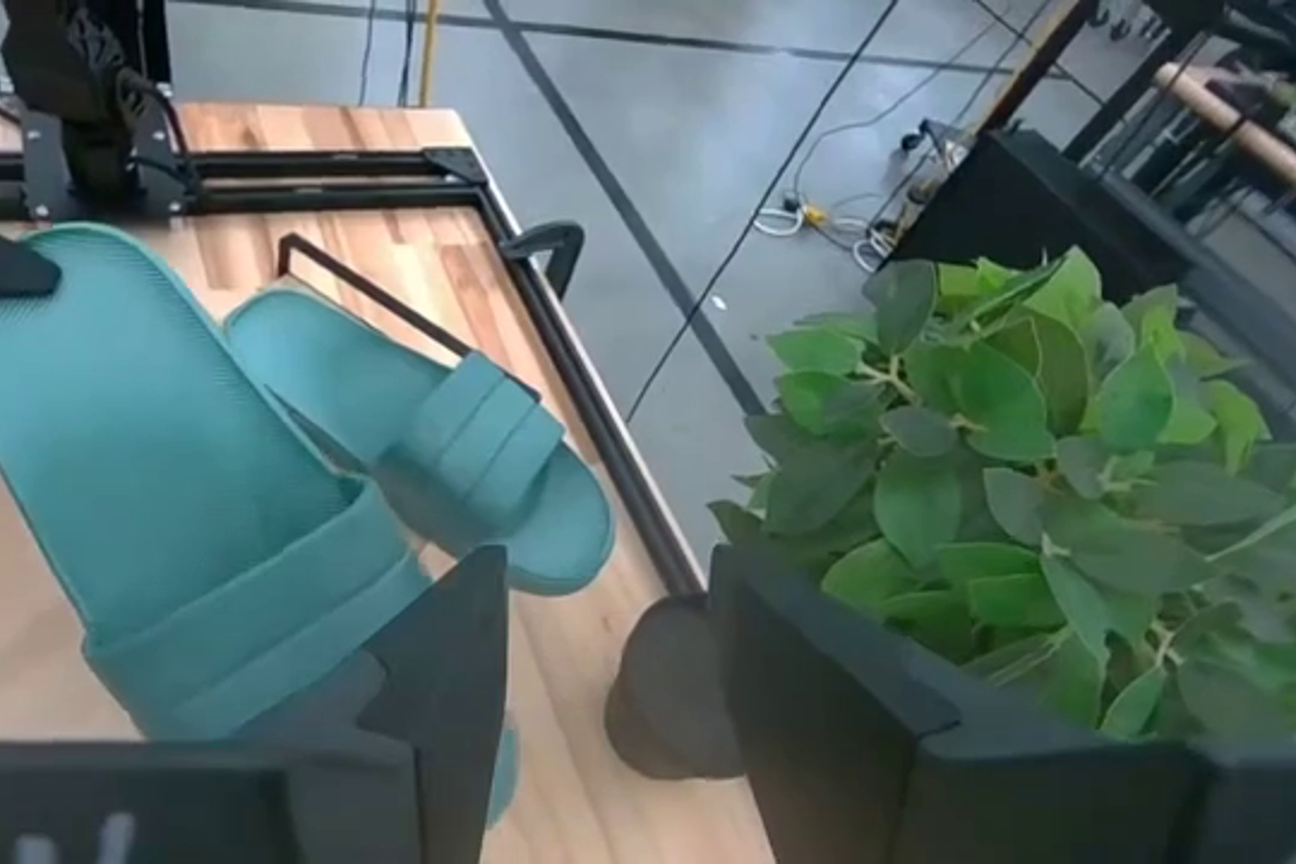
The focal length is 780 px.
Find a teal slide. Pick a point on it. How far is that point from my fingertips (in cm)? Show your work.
Where the fingertips would meet: pixel (621, 571), depth ~ 10.9 cm
Teal slide: pixel (442, 430), depth ~ 41.9 cm
Ahead = object depth - fingertip depth = 41.9 - 10.9 = 31.0 cm
Right of the fingertips ~ -6.6 cm
Down from the fingertips ~ -2.3 cm
Total distance = sqrt(ahead**2 + right**2 + down**2) = sqrt(31.0**2 + (-6.6)**2 + (-2.3)**2) = 31.8 cm
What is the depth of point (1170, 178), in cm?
230.8
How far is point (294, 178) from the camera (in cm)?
81.6
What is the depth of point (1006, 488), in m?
0.22
